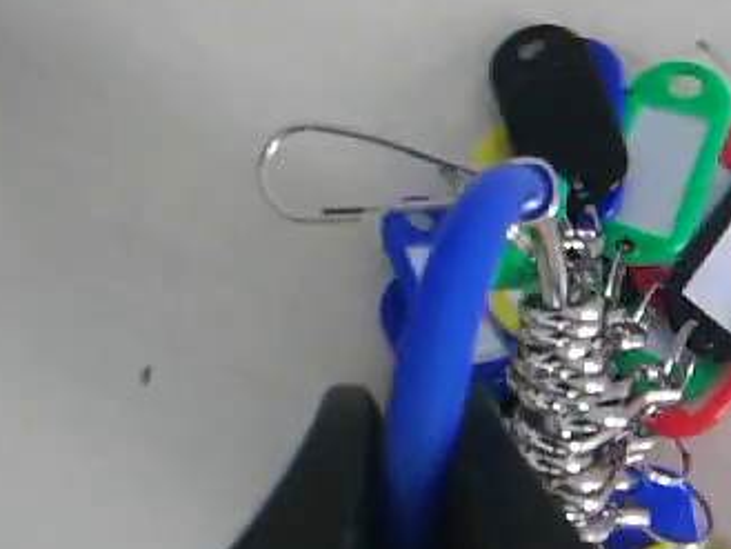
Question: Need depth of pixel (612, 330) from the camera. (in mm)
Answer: about 217 mm

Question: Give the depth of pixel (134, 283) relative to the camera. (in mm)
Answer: about 254 mm

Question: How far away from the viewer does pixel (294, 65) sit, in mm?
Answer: about 251 mm

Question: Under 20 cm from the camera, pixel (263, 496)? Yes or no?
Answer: no

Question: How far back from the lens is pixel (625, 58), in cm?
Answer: about 24.0 cm

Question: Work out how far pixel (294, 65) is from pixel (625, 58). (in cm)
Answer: about 7.6 cm

